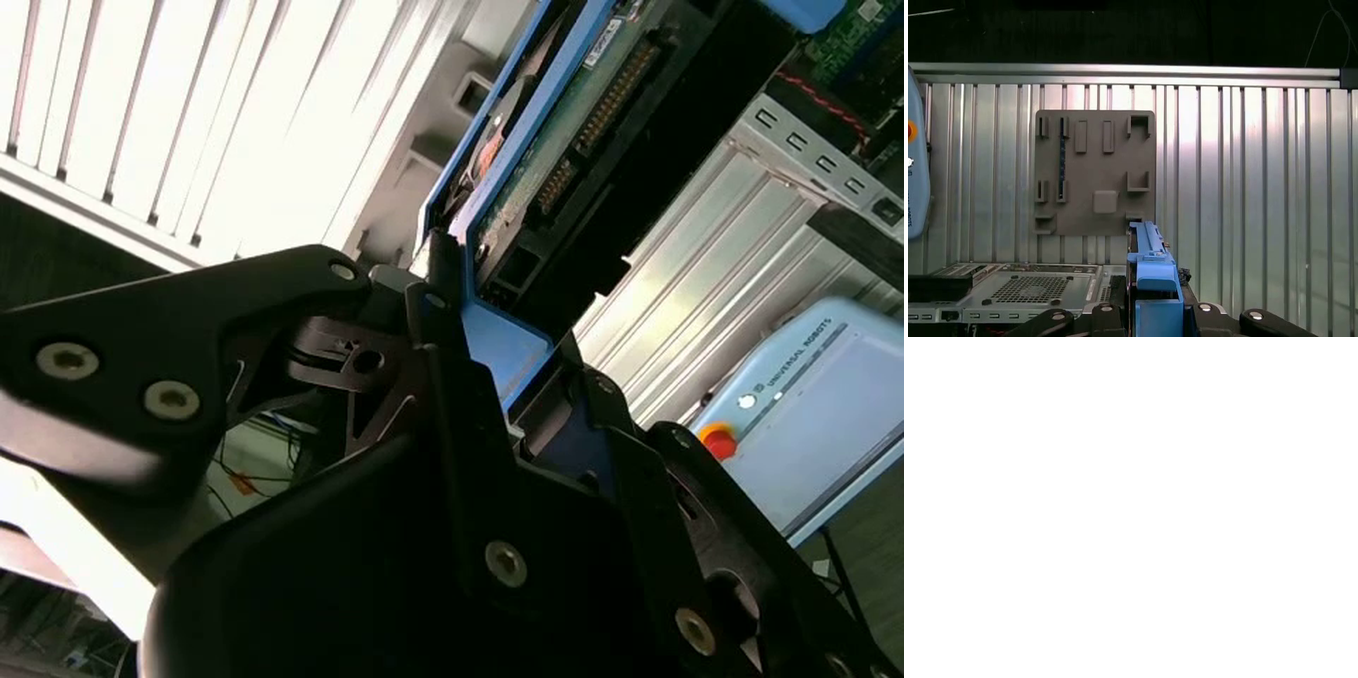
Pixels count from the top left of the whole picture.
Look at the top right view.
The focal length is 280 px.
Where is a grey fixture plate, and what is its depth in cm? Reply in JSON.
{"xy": [1094, 176], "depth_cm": 47.7}
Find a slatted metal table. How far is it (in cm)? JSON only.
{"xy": [1245, 176], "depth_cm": 49.2}
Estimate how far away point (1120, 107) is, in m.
0.490
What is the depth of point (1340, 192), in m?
0.494
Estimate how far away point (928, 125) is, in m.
0.484
